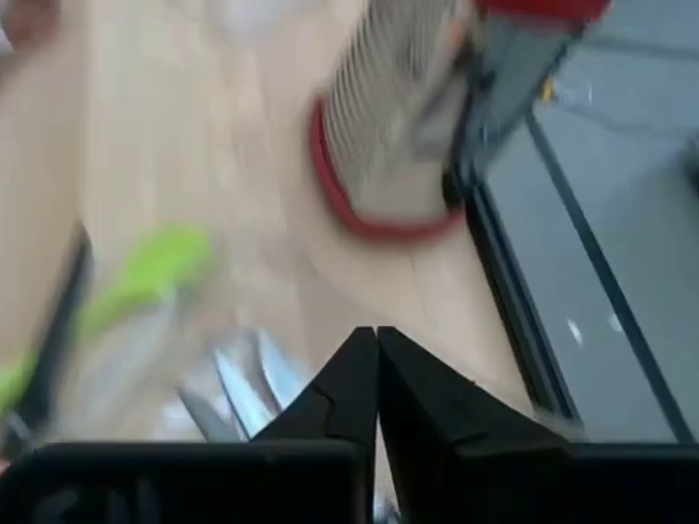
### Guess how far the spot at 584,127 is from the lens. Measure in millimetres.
around 2057 millimetres

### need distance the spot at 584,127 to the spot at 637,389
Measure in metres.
around 1.140 metres

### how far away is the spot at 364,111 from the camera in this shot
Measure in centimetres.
around 32.2 centimetres

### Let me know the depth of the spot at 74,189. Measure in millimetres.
around 322 millimetres

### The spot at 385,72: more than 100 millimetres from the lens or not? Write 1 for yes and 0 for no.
1

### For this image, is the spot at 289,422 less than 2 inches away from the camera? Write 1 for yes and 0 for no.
0

